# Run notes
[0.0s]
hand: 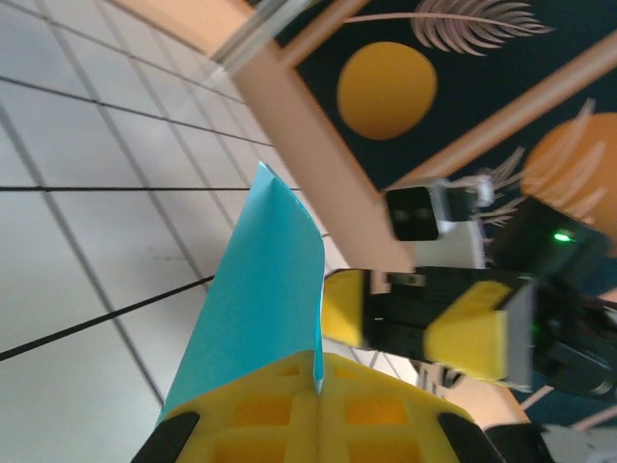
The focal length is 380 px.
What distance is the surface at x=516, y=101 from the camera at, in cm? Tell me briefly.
About 63.8 cm from the camera.
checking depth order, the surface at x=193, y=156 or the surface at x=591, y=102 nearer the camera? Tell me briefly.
The surface at x=193, y=156, by the look of it.
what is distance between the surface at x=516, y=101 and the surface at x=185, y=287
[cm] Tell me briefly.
Just about 61.8 cm.
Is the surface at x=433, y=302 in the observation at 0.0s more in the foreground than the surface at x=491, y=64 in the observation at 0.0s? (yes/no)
yes
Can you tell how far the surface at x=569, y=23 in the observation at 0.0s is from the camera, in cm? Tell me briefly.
Somewhere near 60.1 cm.
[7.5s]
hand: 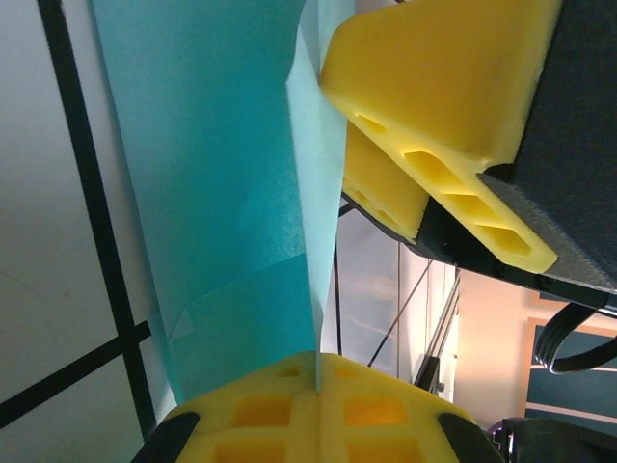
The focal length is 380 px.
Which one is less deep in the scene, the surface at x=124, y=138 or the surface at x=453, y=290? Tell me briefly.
The surface at x=124, y=138, I think.
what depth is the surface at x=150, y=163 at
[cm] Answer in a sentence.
The surface at x=150, y=163 sits about 7.7 cm away.
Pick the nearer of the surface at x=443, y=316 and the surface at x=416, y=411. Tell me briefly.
Looks like the surface at x=416, y=411.
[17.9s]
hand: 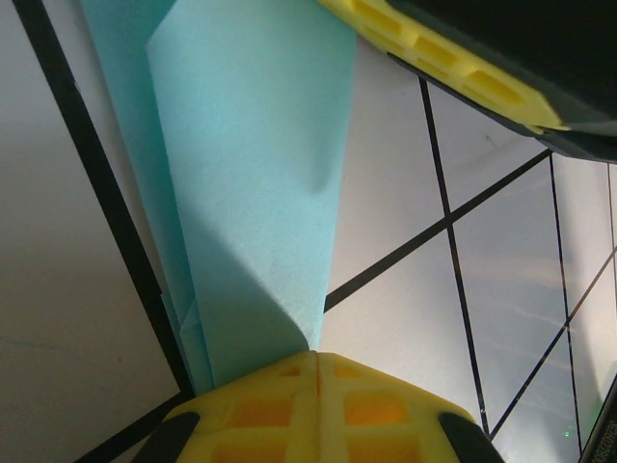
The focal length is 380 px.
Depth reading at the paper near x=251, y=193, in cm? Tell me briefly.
Maybe 8.1 cm.
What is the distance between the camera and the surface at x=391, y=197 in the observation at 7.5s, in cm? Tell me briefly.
Estimated at 13.0 cm.
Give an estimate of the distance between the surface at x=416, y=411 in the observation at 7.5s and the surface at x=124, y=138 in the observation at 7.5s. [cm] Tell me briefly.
Straight line: 7.3 cm.
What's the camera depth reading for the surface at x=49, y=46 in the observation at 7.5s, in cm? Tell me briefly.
Estimated at 6.0 cm.
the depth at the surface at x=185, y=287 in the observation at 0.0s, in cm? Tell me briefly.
About 32.0 cm from the camera.
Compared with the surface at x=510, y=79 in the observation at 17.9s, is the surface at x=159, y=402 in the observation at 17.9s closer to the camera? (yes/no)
no
